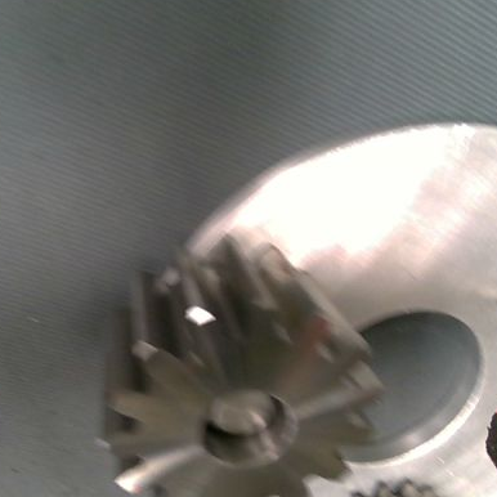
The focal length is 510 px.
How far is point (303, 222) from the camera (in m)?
0.104
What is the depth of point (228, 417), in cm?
8.8
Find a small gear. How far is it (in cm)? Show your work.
Position in the image: (242, 380)
Edge pixels: (110, 358), (358, 411)
Size in pixels = √((358 - 110)² + (411 - 358)²) = 254 px
True size ≈ 4.4 cm
Distance from the camera = focal length · true size / size in pixels = 510 · 4.4 / 254 = 8.8 cm
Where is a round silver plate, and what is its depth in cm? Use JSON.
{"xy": [408, 220], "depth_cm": 10.7}
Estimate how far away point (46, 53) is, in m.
0.089
